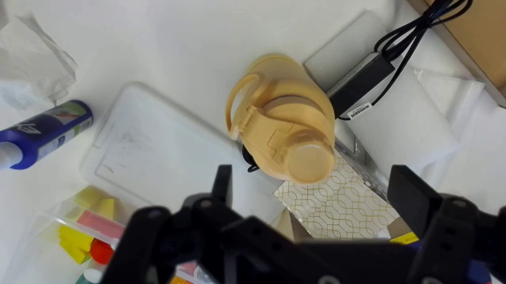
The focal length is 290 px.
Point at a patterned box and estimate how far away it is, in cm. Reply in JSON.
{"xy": [336, 205], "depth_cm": 38.2}
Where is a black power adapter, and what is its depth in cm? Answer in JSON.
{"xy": [359, 85], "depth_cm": 37.8}
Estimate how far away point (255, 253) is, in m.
0.08
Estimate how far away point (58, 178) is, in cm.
51.6
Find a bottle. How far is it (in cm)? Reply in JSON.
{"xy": [284, 114], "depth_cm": 22.3}
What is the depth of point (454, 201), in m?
0.12
